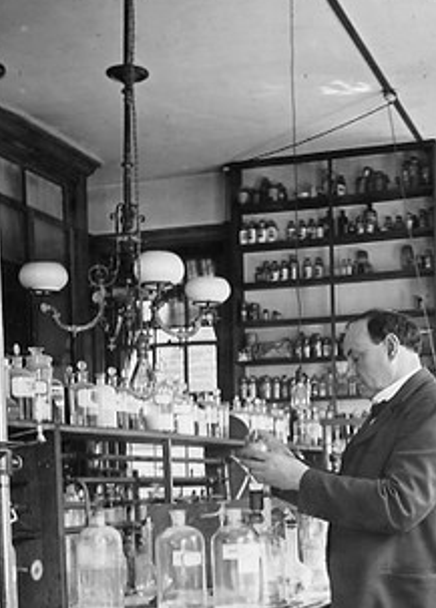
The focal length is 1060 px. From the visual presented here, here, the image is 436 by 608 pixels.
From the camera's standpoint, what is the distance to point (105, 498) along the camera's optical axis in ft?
14.8

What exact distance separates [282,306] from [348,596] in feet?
16.5

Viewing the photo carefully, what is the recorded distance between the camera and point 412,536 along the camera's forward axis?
2.55 meters

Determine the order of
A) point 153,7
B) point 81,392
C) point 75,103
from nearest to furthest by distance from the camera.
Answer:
point 81,392 → point 153,7 → point 75,103

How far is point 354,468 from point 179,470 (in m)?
4.55

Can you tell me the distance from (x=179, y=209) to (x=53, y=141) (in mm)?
1192

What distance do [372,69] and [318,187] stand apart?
66.5 inches

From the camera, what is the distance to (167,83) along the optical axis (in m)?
5.94

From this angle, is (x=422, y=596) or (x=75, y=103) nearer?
(x=422, y=596)

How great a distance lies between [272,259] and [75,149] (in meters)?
1.52

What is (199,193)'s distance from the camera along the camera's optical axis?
25.3 ft

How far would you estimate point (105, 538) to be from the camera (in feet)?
9.19

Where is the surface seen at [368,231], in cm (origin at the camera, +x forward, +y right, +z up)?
(713, 101, 48)

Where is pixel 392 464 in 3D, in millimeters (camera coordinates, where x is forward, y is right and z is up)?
(2580, 432, -396)

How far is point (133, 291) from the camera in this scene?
159 inches

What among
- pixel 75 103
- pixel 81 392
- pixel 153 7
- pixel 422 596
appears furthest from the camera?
pixel 75 103

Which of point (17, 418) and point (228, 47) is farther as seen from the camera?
point (228, 47)

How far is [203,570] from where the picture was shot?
2.96 metres

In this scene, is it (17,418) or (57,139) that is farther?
(57,139)

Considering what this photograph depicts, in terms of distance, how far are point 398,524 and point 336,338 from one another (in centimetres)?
482

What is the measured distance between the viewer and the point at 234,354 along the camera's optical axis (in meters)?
7.47

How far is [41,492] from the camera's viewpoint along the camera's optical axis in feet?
8.68

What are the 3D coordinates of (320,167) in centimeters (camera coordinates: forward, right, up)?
(740, 71, 93)
